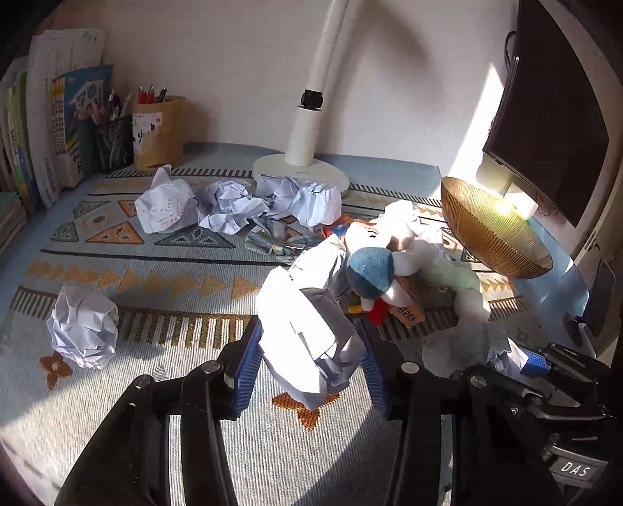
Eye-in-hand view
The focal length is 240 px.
Find out if the crumpled paper ball at 312,343 is farther than 160 millimeters from the camera Answer: no
distance from camera to point 158,260? Reply in plain English. Answer: Point 158,260 sits about 193 millimeters away.
the depth at point 497,365? Reply in plain English. Answer: Roughly 111 millimeters from the viewpoint.
Depth to point 145,227, please. Reply in plain English. Answer: 206 millimeters, roughly.
What's the depth of the patterned cloth at 156,273 in this frame? Reply in plain English. Answer: 183 millimeters, roughly.
Depth reading at point 162,346? Reply in plain English. Answer: Close to 139 millimeters.
Compute the depth of point 454,201 in camera coordinates. Reply in plain English. Answer: Point 454,201 sits about 288 millimeters away.
